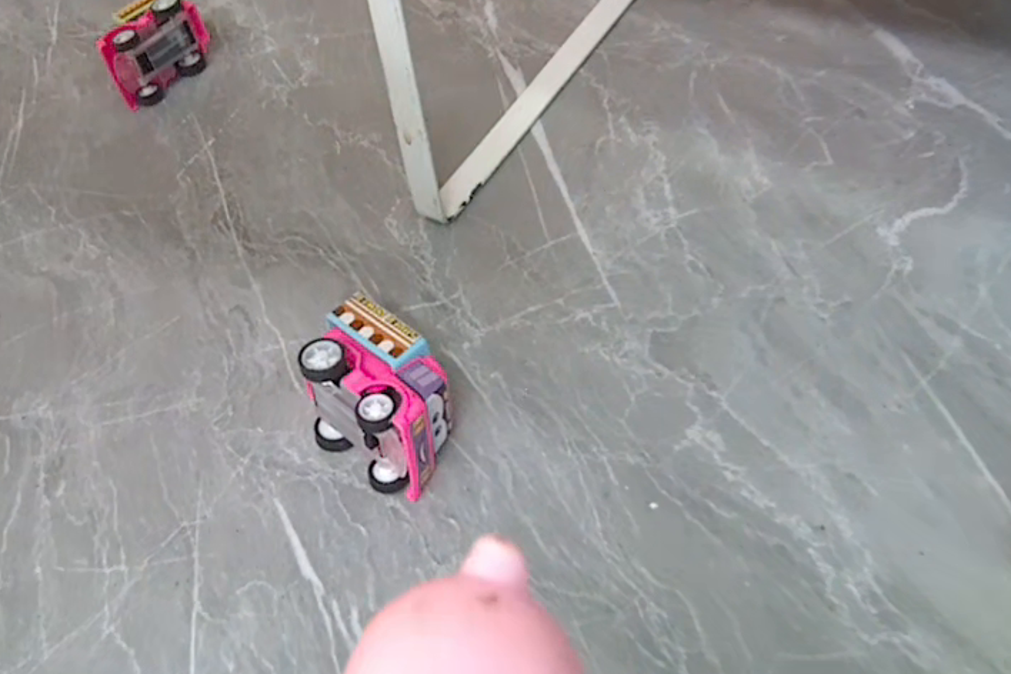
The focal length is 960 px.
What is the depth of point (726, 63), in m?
0.35
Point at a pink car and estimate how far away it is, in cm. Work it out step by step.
Pixel: (374, 377)
Edges: (307, 342), (440, 446)
Apparent span = sqrt((440 - 307)^2 + (446 - 342)^2) = 169 px
Physical span ≈ 4.5 cm
Distance = focal length * physical span / apparent span = 960 * 4.5 / 169 = 25.6 cm
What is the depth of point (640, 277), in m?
0.30
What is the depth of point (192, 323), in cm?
32.4
